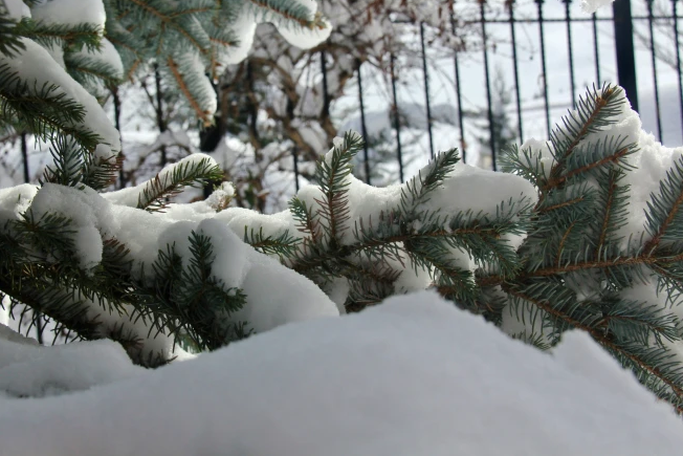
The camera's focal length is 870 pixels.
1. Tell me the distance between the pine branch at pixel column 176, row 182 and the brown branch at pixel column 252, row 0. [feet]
3.0 ft
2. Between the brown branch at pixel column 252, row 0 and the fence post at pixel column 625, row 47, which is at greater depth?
The fence post
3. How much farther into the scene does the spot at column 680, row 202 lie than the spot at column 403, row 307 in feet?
1.3 ft
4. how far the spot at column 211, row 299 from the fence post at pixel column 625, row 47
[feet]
7.9 ft
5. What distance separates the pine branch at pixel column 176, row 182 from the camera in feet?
4.7 ft
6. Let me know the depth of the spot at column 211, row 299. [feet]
4.1 ft
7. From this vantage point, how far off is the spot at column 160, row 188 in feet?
4.8 ft
